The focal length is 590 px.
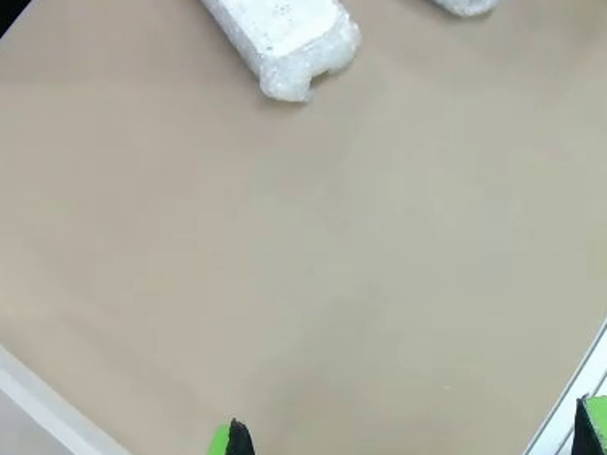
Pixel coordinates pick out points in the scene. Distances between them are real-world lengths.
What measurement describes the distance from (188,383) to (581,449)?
363 millimetres

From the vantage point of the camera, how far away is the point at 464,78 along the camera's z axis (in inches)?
18.51

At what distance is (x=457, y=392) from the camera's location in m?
0.430

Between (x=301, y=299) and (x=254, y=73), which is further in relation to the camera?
(x=254, y=73)

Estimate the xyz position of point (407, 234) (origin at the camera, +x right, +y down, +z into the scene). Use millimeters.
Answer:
(81, 5, 451)

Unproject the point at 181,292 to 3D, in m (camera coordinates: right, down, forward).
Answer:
(-0.097, 0.050, 0.452)

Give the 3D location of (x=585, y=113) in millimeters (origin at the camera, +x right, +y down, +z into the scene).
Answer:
(242, -102, 461)

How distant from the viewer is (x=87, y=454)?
1.119ft

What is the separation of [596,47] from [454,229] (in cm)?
22.5

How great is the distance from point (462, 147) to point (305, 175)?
0.129 m

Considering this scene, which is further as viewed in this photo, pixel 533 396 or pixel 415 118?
pixel 415 118

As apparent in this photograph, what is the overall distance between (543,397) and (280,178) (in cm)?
27.5

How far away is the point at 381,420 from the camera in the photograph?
429mm

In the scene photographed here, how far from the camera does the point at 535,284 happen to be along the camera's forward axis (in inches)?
17.33

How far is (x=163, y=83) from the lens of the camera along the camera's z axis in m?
0.482

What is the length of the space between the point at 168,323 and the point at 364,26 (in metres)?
0.294

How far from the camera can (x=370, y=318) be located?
44.2cm

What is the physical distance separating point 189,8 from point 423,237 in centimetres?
28.7

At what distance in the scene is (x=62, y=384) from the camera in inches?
17.49

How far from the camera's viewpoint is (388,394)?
1.419 ft
